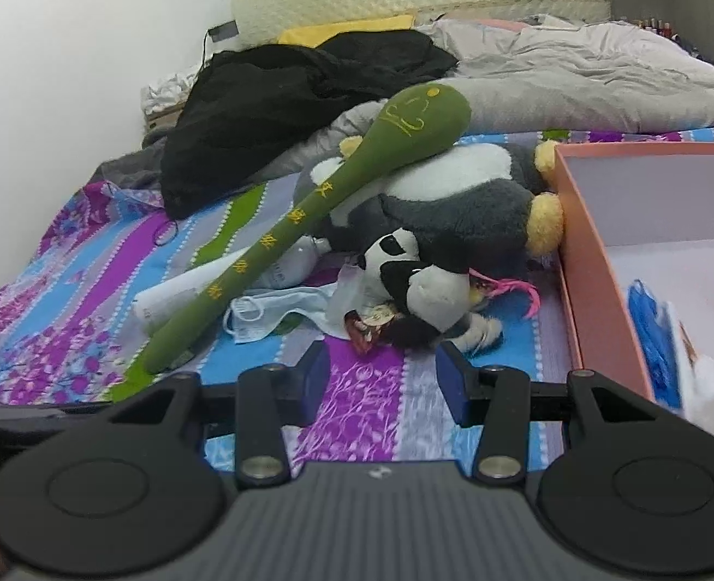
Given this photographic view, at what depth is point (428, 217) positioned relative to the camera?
1.155 feet

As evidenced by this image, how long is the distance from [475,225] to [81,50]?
1.819 m

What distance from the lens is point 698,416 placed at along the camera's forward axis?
0.496 ft

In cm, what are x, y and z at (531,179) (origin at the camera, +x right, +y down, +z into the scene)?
(17.6, -11.1, 37.1)

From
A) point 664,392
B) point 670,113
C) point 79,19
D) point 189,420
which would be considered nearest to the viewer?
point 189,420

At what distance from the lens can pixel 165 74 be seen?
5.499 ft

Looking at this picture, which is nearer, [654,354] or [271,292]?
[654,354]

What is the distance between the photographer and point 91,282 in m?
0.562

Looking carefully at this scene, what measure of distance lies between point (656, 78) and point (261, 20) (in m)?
1.747

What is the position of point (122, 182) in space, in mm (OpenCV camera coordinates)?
(-558, -239, 815)

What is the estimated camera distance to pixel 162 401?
0.267 ft

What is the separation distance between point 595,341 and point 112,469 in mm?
248

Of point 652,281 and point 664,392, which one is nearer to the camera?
point 664,392

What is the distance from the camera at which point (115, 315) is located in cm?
46.6

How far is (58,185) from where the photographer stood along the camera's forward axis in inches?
48.84

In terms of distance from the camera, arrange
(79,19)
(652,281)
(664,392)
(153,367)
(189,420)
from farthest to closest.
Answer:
(79,19) > (153,367) > (652,281) > (664,392) > (189,420)

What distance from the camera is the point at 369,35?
0.858m

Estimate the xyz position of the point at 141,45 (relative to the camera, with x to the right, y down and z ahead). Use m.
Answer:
(-1.076, -1.149, 1.498)

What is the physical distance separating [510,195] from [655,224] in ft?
0.599

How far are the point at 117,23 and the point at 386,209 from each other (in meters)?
1.862

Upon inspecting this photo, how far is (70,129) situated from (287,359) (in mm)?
1583

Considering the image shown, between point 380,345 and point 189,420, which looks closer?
point 189,420

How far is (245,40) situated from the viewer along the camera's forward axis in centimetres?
169.7
